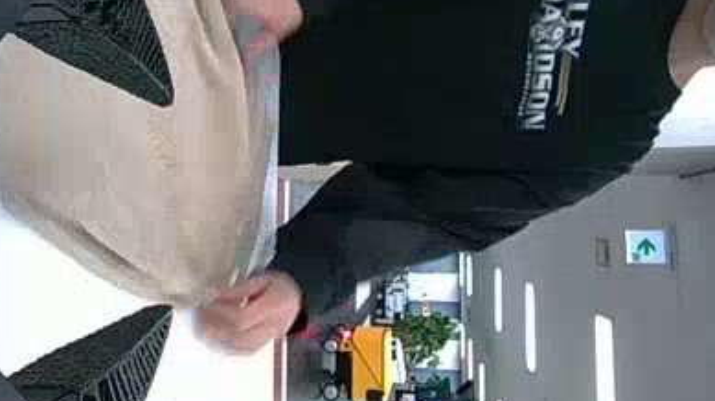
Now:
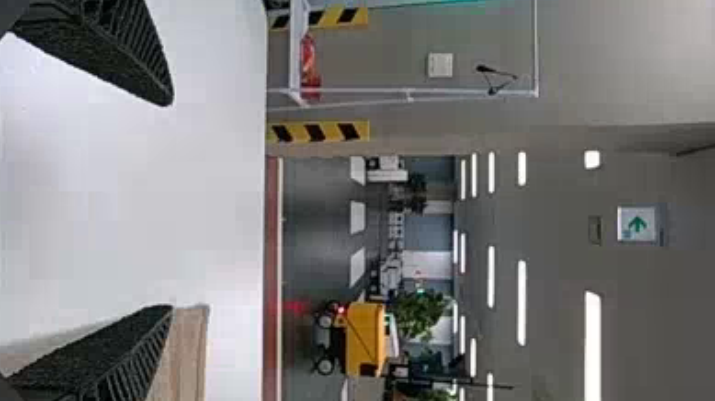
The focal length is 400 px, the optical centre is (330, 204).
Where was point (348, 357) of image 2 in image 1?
[354, 383]
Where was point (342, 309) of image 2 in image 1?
[348, 333]
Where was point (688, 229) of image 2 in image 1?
[698, 251]
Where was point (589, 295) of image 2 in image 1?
[599, 318]
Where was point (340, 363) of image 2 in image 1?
[346, 388]
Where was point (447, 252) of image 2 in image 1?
[453, 274]
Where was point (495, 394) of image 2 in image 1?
out of view
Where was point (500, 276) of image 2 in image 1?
[508, 299]
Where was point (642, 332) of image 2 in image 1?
[656, 357]
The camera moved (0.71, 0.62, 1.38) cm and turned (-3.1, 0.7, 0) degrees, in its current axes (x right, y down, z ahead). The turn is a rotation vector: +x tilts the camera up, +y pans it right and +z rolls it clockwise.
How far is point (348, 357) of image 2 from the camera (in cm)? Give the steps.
Match in image 1: (354, 383)
Lens distortion: small
Without the rotation = (354, 383) rotated by (3.1, -0.7, 0) degrees = (349, 358)
Shift in x = 349 - 348 = 1 px, too small to triangulate
Estimated depth ~ 431.7 cm
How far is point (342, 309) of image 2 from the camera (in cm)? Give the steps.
Match in image 1: (348, 333)
Lens distortion: small
Without the rotation = (348, 333) rotated by (3.1, -0.7, 0) degrees = (343, 309)
Shift in x = 343 - 342 = 1 px, too small to triangulate
Estimated depth ~ 441.9 cm
